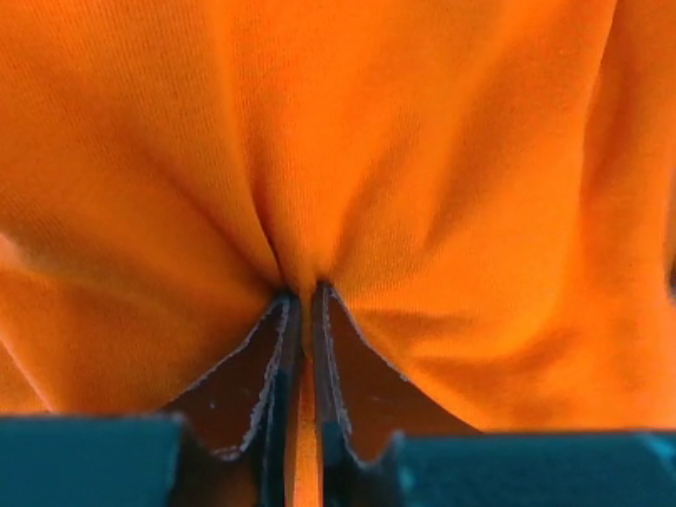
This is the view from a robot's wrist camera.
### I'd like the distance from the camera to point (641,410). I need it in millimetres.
roughly 163 millimetres

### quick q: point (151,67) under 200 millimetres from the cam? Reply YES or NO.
YES

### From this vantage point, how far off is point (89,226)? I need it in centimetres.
roughly 11.2 centimetres

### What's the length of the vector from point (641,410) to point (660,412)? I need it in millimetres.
roughly 5 millimetres

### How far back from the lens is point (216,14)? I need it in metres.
roughly 0.104 metres

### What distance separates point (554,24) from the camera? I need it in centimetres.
roughly 12.3 centimetres

